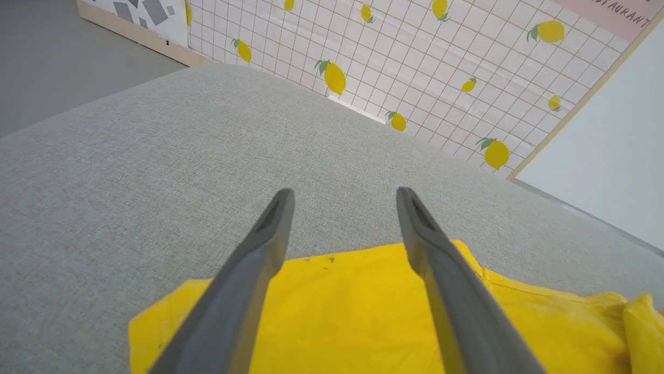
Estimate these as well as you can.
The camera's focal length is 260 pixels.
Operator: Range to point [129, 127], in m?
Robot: 0.230 m
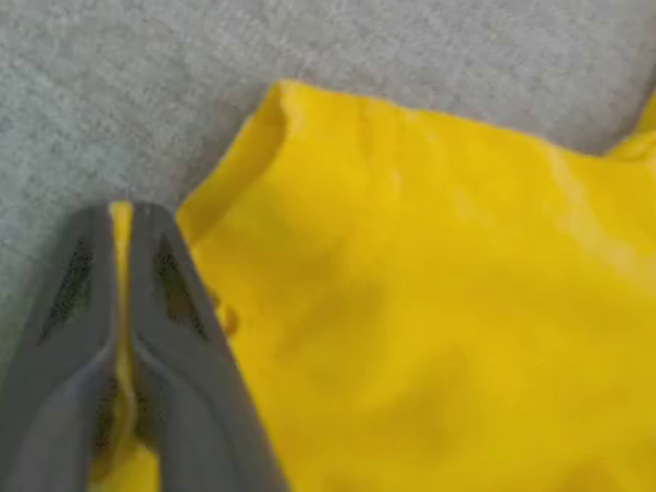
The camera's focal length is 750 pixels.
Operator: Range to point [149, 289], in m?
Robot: 0.082 m
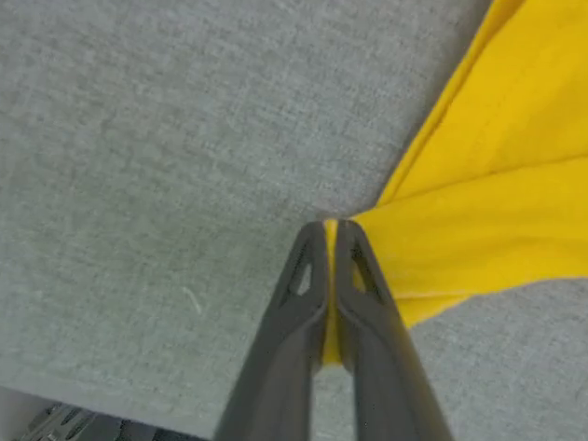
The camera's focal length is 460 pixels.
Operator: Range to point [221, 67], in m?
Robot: 0.096 m
